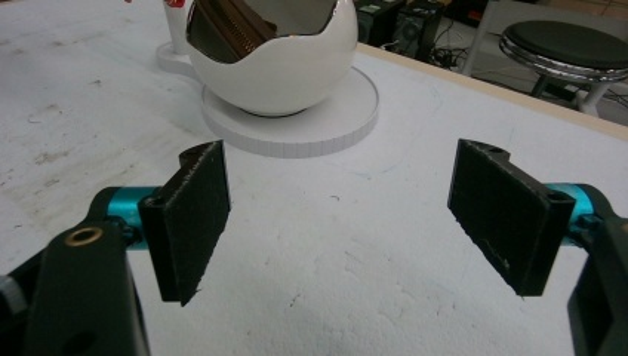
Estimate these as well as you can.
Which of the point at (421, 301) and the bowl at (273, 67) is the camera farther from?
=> The bowl at (273, 67)
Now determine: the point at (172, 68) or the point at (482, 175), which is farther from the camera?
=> The point at (172, 68)
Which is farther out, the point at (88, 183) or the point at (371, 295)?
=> The point at (88, 183)
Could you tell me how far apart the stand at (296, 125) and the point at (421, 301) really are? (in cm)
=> 16.0 centimeters
